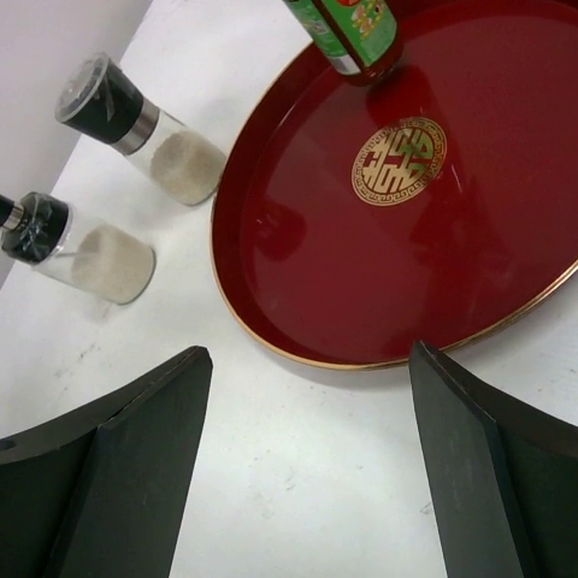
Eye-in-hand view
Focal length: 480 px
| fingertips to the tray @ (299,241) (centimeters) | 20.2 |
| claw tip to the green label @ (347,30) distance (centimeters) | 24.2 |
